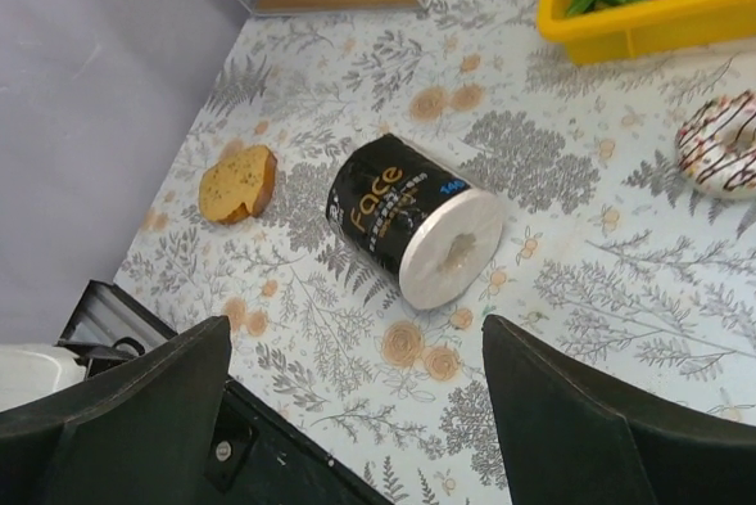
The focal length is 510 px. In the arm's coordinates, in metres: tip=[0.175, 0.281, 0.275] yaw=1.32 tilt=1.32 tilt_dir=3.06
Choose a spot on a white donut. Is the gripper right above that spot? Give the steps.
White donut: at (723, 143)
Where the gripper would land: (561, 413)
Gap right in the image ~ 0.129 m
Gap up in the image ~ 0.156 m
Image right, in the arm's axes = (cos(yaw), sin(yaw)) = (cos(1.32), sin(1.32)) = (0.248, 0.969)
Image up, in the arm's axes = (-sin(yaw), cos(yaw)) = (-0.969, 0.248)
Move = gap right * image right + gap up * image up = 0.129 * (0.248, 0.969) + 0.156 * (-0.969, 0.248) = (-0.119, 0.164) m
New position = tip + move = (0.175, 0.281) + (-0.119, 0.164) = (0.056, 0.445) m
Distance to move = sqrt((-0.119)**2 + 0.164**2) = 0.203 m
Lined up (within 0.02 m)? 0.203 >= 0.02, so no
